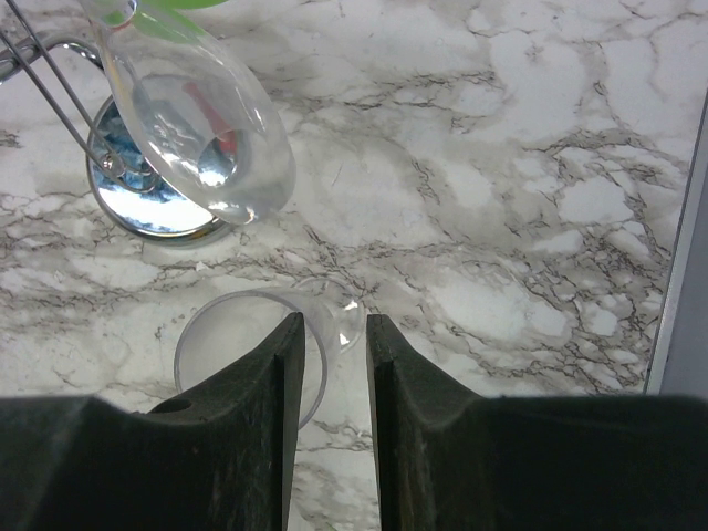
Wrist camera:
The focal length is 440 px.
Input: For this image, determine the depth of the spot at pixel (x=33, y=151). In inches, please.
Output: It's roughly 14.5 in from the lens.
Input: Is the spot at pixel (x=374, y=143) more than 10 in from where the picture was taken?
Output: yes
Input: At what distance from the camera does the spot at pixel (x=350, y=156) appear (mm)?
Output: Its depth is about 360 mm.
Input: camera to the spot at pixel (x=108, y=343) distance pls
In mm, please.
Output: Looks like 363 mm.
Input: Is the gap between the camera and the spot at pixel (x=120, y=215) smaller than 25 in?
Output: yes
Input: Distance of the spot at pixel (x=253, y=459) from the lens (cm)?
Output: 7.3 cm.
